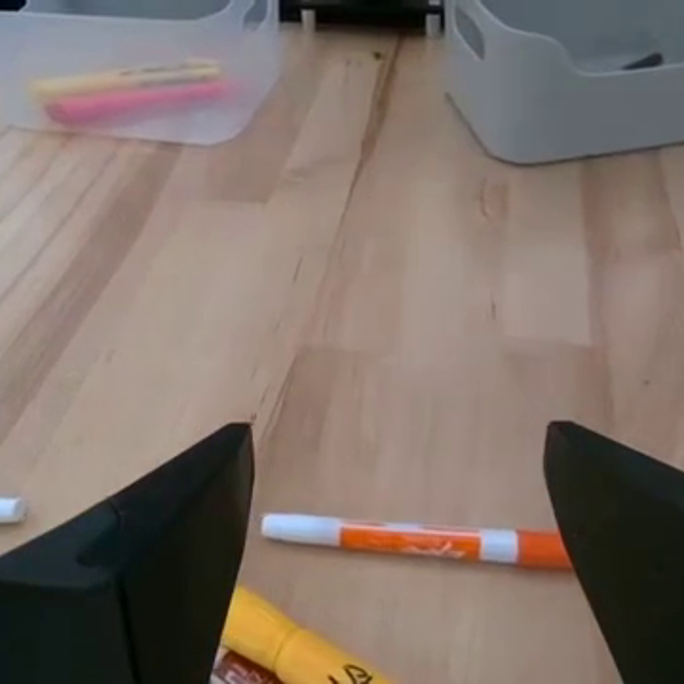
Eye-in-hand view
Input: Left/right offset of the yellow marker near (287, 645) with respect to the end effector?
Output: 0.03 m left, roughly.
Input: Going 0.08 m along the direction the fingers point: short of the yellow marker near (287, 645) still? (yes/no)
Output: no
